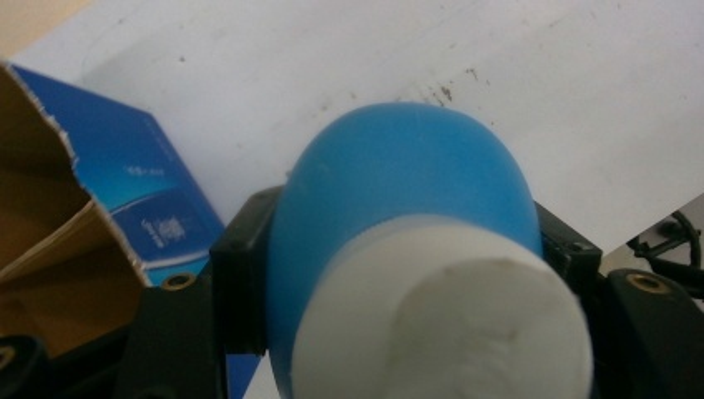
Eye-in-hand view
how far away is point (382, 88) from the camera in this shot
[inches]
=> 14.2
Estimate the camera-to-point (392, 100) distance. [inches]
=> 14.3
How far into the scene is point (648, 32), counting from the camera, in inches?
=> 14.4
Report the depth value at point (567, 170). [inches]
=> 14.7
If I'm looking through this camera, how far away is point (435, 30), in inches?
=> 14.1
